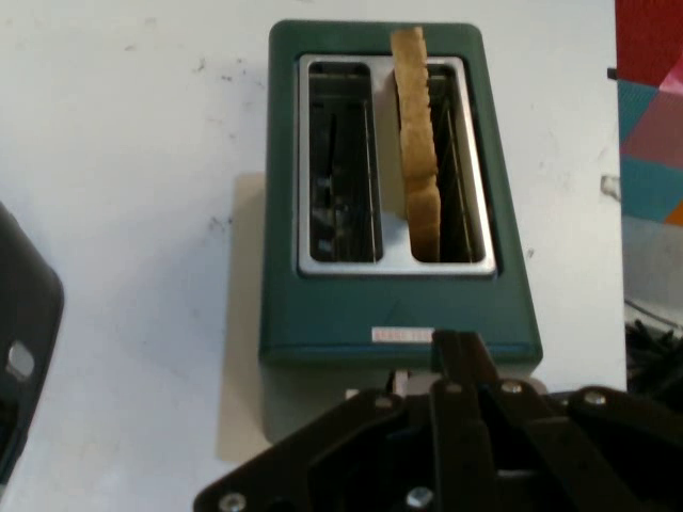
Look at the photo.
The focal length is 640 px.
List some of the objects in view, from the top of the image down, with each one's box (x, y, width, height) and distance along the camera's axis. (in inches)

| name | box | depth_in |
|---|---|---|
| colorful patterned rug | [616, 0, 67, 226] | 33.8 |
| green toaster | [260, 20, 282, 350] | 11.3 |
| bread slice | [391, 27, 50, 235] | 11.2 |
| black plastic object | [0, 204, 63, 279] | 15.6 |

